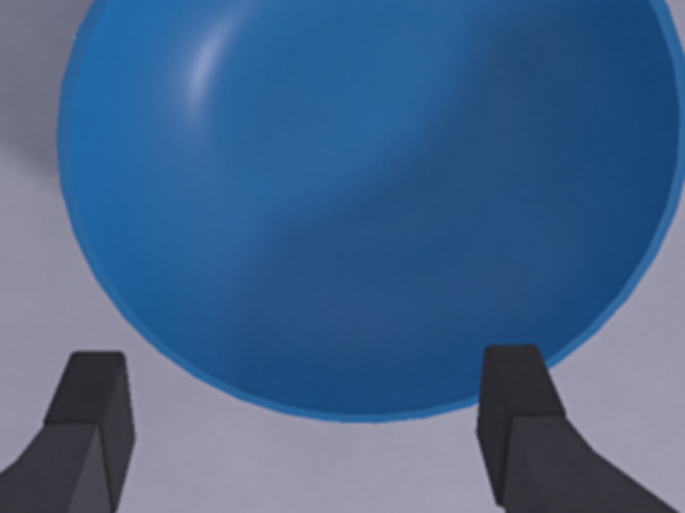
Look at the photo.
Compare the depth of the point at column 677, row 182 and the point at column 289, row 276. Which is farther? point at column 289, row 276
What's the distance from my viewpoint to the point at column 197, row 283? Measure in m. 0.244
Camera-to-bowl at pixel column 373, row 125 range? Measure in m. 0.241
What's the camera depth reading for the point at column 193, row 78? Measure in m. 0.227
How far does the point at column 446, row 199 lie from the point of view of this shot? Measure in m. 0.254
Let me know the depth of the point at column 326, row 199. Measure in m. 0.252
